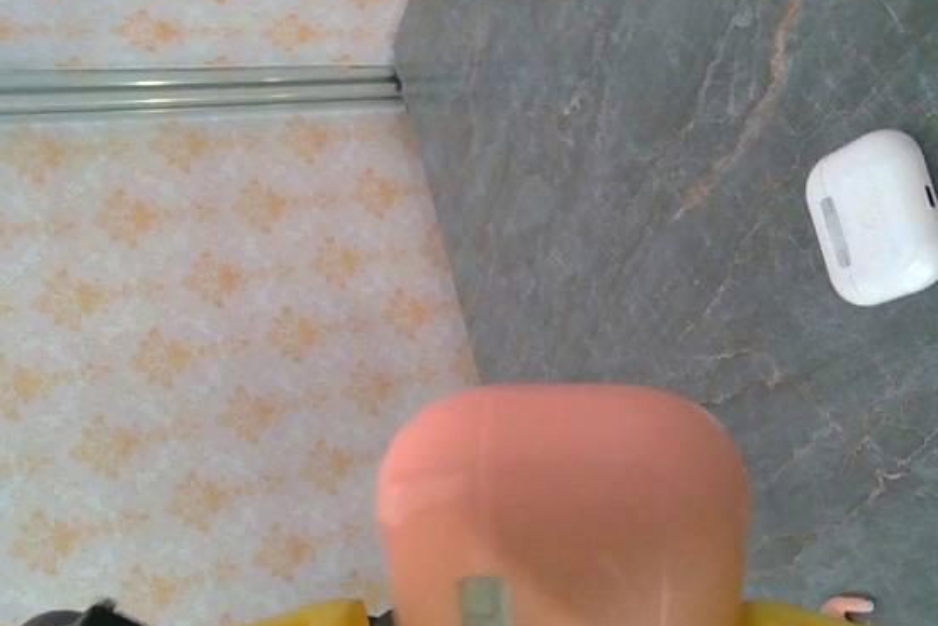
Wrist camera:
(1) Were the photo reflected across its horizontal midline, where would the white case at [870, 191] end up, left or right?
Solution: Right
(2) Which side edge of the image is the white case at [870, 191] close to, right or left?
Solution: Right
